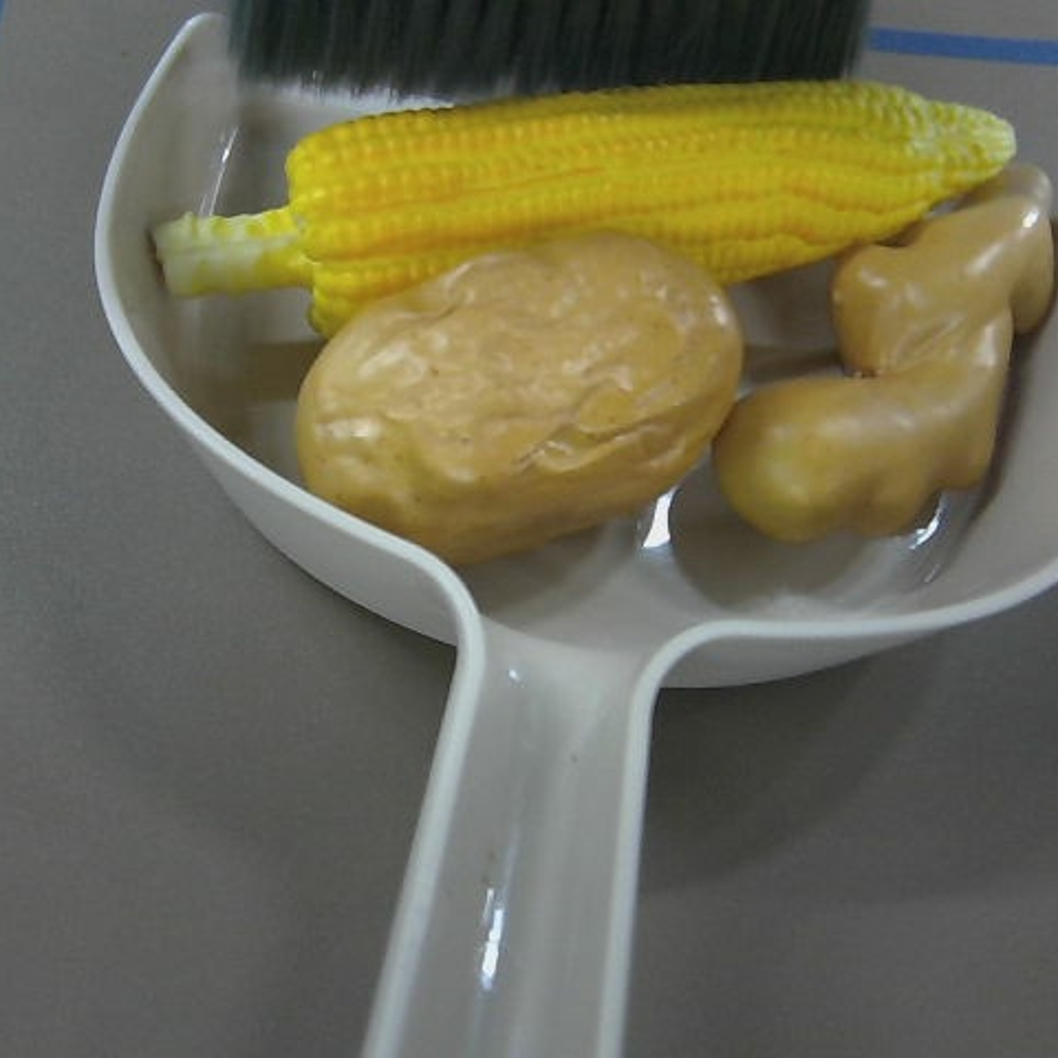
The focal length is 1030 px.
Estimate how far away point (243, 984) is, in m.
0.198
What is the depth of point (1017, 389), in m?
0.252
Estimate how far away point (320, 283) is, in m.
0.211
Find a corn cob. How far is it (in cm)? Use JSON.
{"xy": [761, 177], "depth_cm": 22.2}
